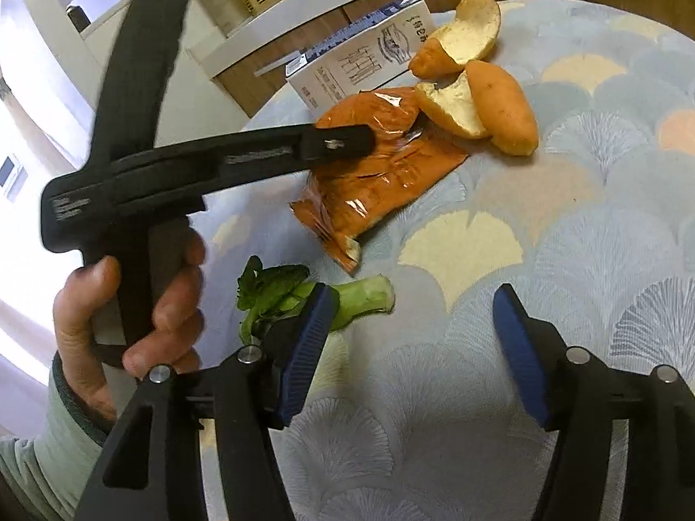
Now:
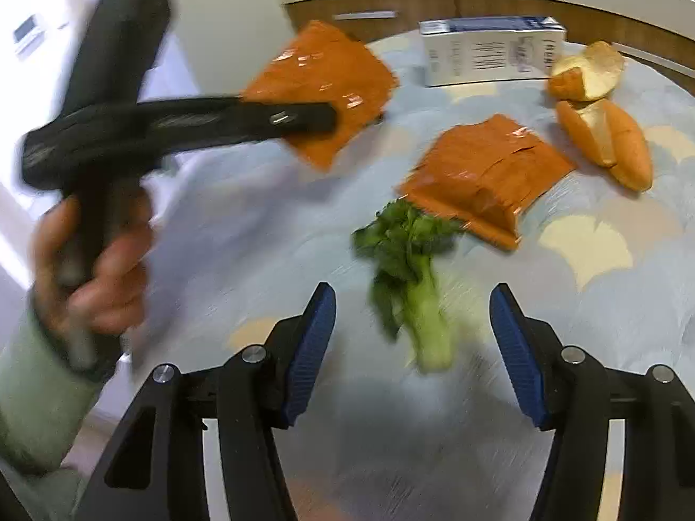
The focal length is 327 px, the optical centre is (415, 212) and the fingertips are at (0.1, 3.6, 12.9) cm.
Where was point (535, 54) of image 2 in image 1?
[407, 39]
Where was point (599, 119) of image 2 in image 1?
[466, 85]
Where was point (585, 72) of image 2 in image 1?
[449, 39]
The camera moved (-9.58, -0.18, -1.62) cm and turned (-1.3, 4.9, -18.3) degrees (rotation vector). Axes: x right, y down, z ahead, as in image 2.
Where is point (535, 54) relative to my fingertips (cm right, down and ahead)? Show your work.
Same point in image 1: (407, 39)
Lens distortion: too large to triangulate
Estimated depth ≈ 26.1 cm
Right of the camera ≈ 11.0 cm
Down from the camera ≈ -14.6 cm
From the fingertips = (right, down, depth) − fingertips = (11.0, -14.6, 26.1) − (0.1, 3.6, 12.9) = (10.9, -18.2, 13.2) cm
Between the fingers? no
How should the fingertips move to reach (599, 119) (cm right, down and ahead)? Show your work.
Same point in image 1: (466, 85)
Lens distortion: too large to triangulate
Estimated depth ≈ 19.4 cm
Right of the camera ≈ 12.8 cm
Down from the camera ≈ -6.5 cm
From the fingertips = (right, down, depth) − fingertips = (12.8, -6.5, 19.4) − (0.1, 3.6, 12.9) = (12.7, -10.1, 6.5) cm
Between the fingers? no
